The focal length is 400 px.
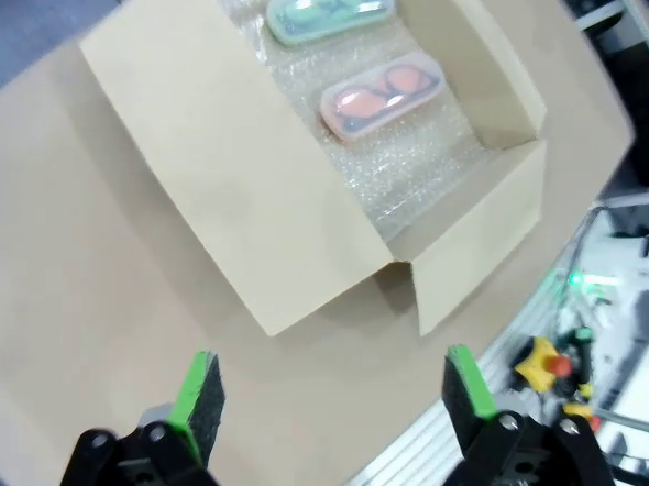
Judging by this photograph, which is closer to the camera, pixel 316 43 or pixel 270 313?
pixel 270 313

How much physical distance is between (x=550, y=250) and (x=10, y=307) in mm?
702

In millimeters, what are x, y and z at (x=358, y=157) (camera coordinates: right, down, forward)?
(36, -92, 423)

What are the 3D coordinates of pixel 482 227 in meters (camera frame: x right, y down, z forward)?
(0.159, -0.016, 0.379)

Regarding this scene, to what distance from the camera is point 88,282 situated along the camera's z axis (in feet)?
1.110

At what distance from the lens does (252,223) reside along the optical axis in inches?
12.80

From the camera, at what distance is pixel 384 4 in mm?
425

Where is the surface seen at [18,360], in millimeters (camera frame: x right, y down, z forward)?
(-310, 117, 305)

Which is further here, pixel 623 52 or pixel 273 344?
pixel 623 52

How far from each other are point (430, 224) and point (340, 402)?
21.7cm

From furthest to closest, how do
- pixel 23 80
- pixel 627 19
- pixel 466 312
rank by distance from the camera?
pixel 627 19
pixel 466 312
pixel 23 80

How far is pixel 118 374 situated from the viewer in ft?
1.122

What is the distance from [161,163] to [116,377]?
0.213 m

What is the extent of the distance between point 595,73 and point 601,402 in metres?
0.820

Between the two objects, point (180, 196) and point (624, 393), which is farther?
point (624, 393)

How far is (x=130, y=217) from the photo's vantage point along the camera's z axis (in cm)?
35.6

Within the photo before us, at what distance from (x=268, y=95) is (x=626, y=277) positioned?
0.793 meters

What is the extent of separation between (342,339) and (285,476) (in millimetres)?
172

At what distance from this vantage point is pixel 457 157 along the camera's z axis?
46.9 cm

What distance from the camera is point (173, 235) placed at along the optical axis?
0.370m

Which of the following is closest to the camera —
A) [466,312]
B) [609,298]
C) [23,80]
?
[23,80]

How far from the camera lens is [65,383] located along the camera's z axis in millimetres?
321

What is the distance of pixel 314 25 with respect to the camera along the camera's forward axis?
396 mm
